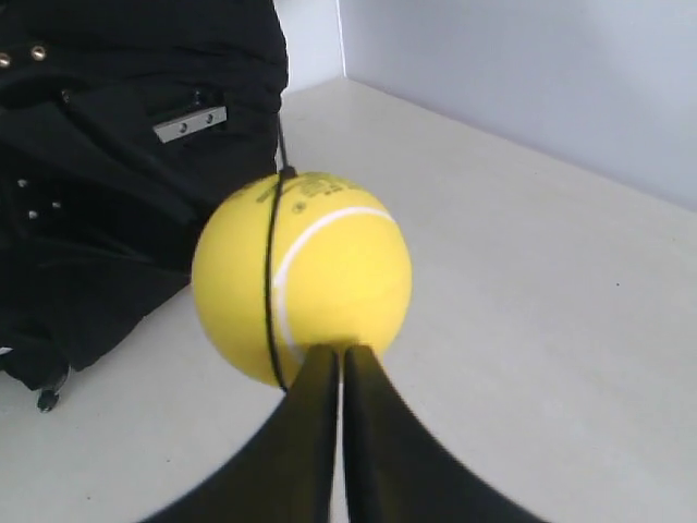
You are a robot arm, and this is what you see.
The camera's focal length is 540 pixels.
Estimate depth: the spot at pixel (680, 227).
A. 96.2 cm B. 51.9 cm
B.

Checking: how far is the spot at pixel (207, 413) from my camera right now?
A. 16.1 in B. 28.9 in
A.

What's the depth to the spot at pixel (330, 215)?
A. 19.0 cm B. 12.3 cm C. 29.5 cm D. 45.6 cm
B.

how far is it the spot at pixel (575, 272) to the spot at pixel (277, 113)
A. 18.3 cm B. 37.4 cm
B.

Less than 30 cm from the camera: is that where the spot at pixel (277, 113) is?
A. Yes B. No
B.

